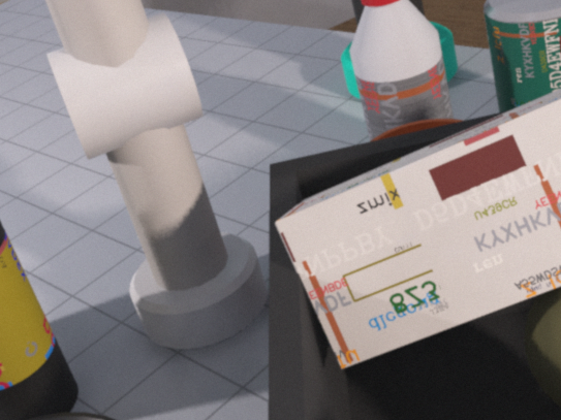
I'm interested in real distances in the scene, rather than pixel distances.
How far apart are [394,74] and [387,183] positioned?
0.773ft

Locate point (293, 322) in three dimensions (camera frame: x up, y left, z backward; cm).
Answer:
(-4.5, -0.5, -37.9)

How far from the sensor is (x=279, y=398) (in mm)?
344

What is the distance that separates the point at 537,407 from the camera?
46.8 centimetres

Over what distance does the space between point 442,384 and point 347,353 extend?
0.110 metres

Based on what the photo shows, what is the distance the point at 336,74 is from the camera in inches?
34.02

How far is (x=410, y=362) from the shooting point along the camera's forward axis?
20.33 inches

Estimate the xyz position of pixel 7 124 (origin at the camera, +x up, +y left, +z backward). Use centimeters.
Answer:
(8.8, 28.0, -96.4)

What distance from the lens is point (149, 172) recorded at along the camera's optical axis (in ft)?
1.731

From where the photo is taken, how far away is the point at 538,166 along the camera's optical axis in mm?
380

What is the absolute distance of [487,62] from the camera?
80.8cm

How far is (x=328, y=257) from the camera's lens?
0.402 m

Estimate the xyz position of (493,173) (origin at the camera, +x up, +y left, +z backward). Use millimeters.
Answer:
(15, -85, -384)

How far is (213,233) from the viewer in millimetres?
567
